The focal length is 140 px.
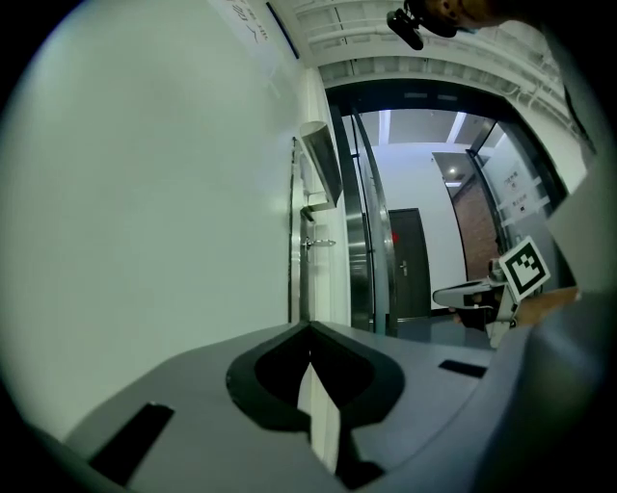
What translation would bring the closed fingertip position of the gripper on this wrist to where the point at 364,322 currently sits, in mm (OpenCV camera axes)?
(200, 217, 360)

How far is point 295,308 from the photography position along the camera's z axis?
6.82 inches

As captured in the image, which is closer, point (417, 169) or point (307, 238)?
point (307, 238)

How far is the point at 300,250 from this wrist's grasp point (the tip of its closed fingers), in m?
0.095

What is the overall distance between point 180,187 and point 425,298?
3.602m

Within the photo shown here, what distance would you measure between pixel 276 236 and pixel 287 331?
0.336ft

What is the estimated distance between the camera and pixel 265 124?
14.9 cm

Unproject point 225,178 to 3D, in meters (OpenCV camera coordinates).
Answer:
(-0.063, -0.053, 0.097)

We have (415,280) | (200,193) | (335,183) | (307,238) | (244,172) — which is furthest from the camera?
(415,280)

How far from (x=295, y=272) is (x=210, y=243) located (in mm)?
115

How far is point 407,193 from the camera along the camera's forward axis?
2.899 m

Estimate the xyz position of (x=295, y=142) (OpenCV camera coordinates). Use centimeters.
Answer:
(-2.1, -18.9, 23.0)

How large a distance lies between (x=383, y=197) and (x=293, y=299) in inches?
24.19

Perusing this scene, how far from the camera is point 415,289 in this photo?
252.1cm

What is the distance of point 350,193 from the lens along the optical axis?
0.589 metres

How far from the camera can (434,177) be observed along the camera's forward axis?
106.49 inches

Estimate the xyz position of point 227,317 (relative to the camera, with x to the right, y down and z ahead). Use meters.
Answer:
(-0.057, 0.050, 0.090)

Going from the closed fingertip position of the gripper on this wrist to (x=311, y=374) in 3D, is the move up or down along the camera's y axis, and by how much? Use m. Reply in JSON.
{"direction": "down", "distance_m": 0.155}

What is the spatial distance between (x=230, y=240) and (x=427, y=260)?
11.652 ft

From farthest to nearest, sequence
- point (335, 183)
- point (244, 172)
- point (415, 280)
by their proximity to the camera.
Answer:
point (415, 280) > point (335, 183) > point (244, 172)

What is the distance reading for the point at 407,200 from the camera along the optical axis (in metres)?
2.877

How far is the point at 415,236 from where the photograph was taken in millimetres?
2702

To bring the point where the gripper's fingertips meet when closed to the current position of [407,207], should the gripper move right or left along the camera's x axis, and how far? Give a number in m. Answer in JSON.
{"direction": "right", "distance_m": 2.263}

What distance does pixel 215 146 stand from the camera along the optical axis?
0.086 metres

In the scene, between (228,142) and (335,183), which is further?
(335,183)

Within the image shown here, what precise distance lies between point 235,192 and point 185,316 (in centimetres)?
9.6

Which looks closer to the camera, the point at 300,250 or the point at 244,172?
the point at 244,172
